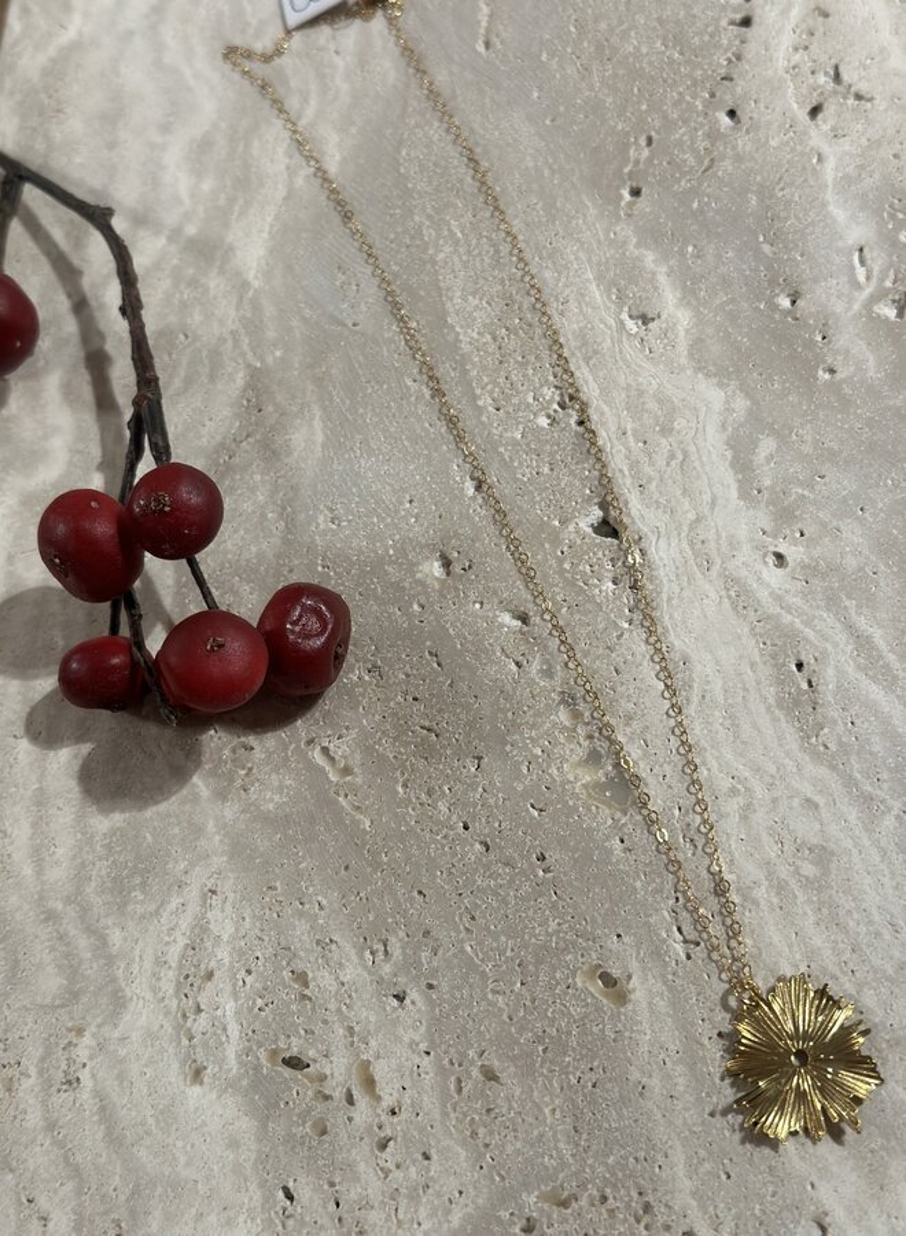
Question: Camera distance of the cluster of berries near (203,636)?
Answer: 216 mm

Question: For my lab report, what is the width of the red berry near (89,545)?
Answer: 17 mm

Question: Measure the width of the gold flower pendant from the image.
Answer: 21 mm

